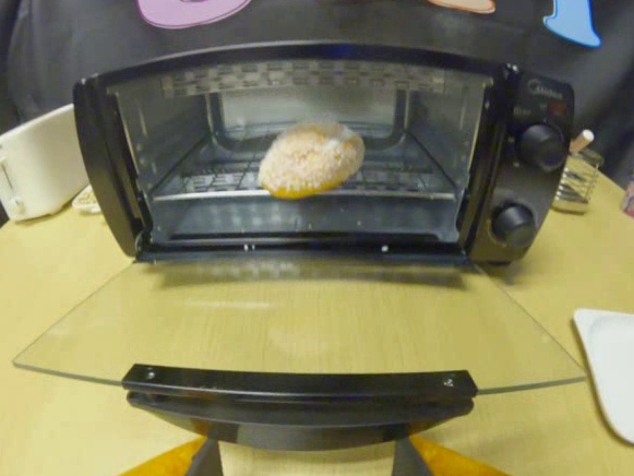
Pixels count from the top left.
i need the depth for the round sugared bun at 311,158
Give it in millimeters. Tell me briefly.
Roughly 213 mm from the viewpoint.
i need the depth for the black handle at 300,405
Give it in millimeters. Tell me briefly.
Roughly 112 mm from the viewpoint.
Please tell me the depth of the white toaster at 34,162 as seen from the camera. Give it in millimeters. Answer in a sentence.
It's roughly 349 mm from the lens.
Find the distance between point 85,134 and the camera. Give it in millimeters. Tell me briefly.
Close to 199 mm.
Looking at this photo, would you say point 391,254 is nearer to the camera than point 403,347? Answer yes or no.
No
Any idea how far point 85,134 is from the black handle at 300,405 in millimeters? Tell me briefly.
Around 233 mm.
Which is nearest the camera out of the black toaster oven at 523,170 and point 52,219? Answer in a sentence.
It looks like the black toaster oven at 523,170 is nearer.
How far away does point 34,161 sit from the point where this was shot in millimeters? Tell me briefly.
349 mm or so.
